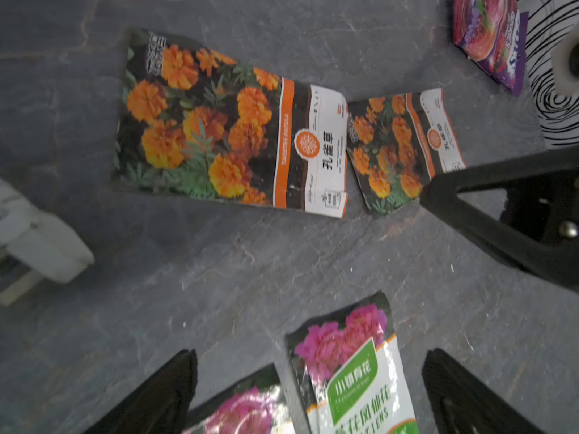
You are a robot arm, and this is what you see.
i need the depth for pixel (515, 404)
Answer: 28.0 centimetres
What depth does the camera see pixel (500, 382) at?
Answer: 27.5 centimetres
Is the separation between pixel (323, 104) and the camera under 40 centimetres?
Answer: yes
Is it pixel (32, 306) or pixel (106, 74) that's closer to the camera?
Answer: pixel (32, 306)
